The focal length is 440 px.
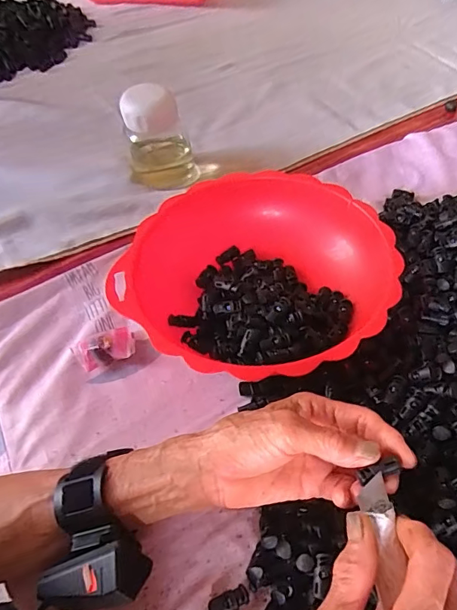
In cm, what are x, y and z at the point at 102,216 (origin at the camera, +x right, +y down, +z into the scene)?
(-14.2, -9.9, 56.8)

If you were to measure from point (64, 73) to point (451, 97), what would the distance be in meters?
0.625

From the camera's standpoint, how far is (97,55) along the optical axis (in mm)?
846

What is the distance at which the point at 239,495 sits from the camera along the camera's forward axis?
0.281 m

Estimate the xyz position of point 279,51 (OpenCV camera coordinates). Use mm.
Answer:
(101, -438, 816)

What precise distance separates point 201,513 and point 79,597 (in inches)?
3.80

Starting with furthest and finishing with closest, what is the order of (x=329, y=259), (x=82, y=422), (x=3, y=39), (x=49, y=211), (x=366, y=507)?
(x=3, y=39), (x=49, y=211), (x=329, y=259), (x=82, y=422), (x=366, y=507)

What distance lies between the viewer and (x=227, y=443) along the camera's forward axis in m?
0.272

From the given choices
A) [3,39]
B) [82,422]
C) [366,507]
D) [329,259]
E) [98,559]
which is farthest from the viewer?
[3,39]

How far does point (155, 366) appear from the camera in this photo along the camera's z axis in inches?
16.89

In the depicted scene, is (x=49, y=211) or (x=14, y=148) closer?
(x=49, y=211)

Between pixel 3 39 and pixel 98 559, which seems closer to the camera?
pixel 98 559

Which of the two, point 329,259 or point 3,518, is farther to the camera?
point 329,259

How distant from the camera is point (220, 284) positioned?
0.429m

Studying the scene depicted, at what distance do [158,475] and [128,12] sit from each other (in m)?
0.934

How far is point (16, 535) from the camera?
30.9 centimetres

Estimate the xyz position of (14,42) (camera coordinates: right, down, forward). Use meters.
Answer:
(-0.342, -0.428, 0.839)

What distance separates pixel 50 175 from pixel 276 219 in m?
0.323

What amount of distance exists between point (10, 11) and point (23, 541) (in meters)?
0.871

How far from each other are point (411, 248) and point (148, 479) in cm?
33.4

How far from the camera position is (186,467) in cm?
28.1

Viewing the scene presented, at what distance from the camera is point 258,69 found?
78.2cm

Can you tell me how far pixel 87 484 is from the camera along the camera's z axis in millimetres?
307
